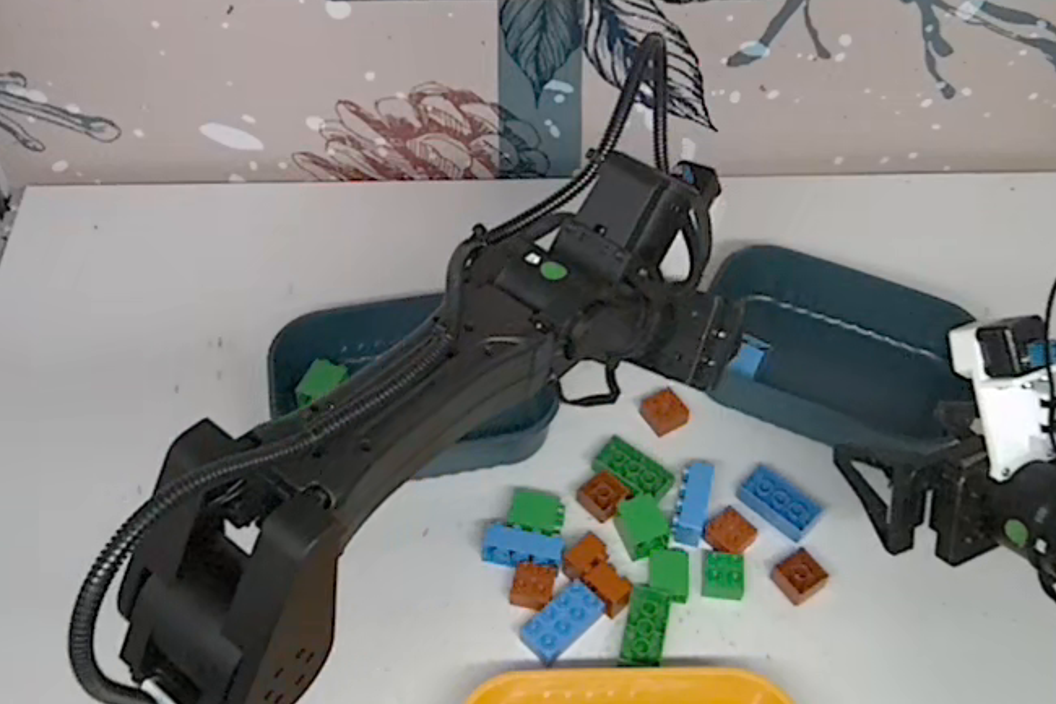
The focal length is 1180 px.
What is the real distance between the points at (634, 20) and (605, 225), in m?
0.491
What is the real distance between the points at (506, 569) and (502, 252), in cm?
36.7
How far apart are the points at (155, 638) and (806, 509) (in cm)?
58.6
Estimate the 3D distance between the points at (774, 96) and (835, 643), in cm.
56.9
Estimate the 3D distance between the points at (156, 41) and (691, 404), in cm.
62.2
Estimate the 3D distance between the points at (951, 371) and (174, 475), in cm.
46.2
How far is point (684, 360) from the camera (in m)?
0.822
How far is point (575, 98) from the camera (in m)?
1.231
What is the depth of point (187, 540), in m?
0.552
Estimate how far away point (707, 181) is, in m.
0.839
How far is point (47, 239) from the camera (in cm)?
123.6
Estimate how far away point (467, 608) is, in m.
0.946
